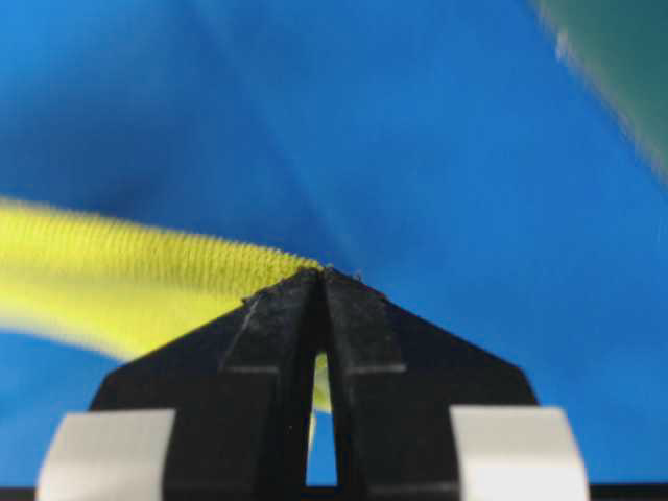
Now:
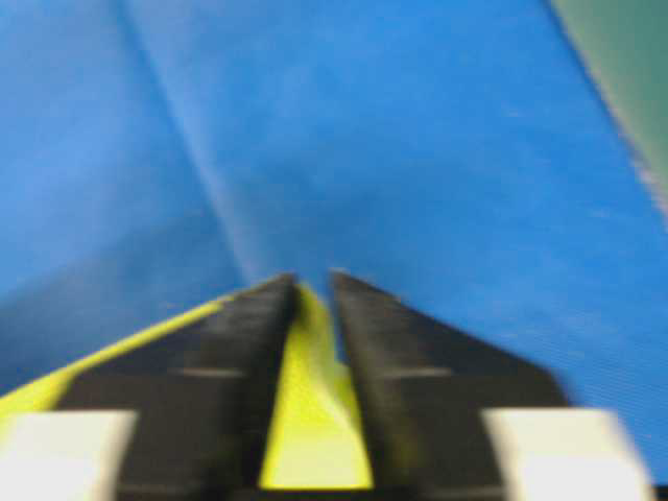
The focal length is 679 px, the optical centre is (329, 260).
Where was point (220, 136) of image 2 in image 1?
[236, 38]
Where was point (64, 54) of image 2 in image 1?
out of view
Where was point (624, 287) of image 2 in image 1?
[534, 115]
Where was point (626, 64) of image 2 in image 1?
out of view
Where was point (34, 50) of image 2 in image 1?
out of view
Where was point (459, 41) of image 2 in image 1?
out of view
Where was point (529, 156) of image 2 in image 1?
[460, 32]
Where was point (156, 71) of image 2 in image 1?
out of view
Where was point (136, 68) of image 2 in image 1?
out of view
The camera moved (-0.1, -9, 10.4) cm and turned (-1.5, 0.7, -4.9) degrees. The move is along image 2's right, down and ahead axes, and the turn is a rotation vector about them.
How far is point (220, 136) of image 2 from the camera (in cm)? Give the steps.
Same point in image 1: (236, 38)
Lens distortion: small
Without the rotation = (236, 38) rotated by (1.5, -0.7, 4.9) degrees = (247, 10)
Disparity in y = 10 - 136 = -126 px
Pixels from centre = 10 - 260 = -250 px
Depth = (focal length · move down - pixels from centre · move ahead) / disparity = (679 · (-9) - (-250) · 10.4) / (-126) = (-6111 - (-2600)) / (-126) = -3511 / (-126) = 27.9 cm
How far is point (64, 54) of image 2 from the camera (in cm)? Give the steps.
Same point in image 1: out of view, so can't triangulate
Depth ≈ 28.6 cm
